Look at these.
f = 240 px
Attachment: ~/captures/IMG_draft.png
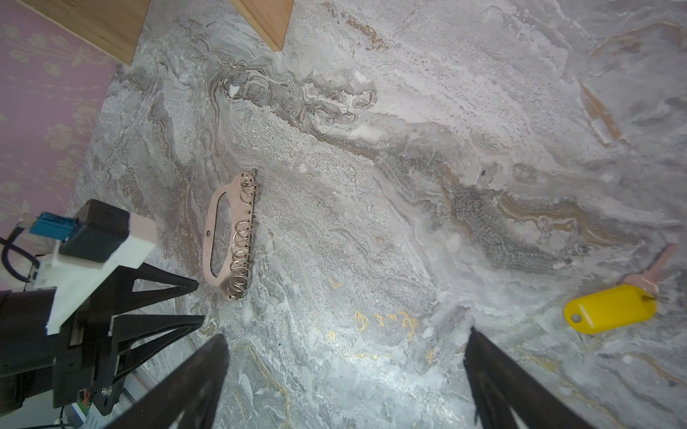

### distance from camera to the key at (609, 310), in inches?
6.4 in.

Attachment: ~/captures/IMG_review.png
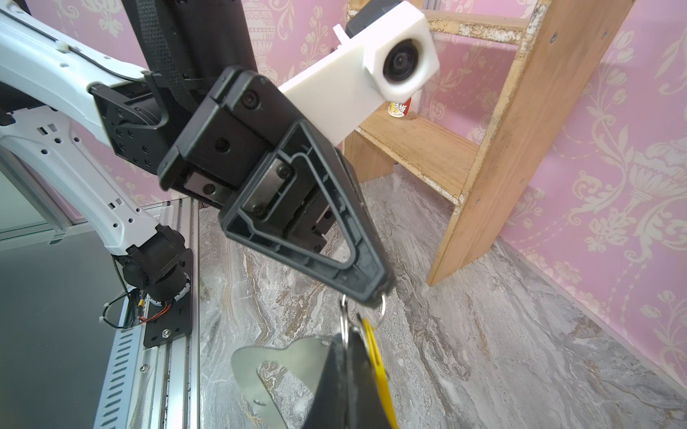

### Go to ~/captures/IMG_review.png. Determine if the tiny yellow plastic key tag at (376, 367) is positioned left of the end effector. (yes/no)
No.

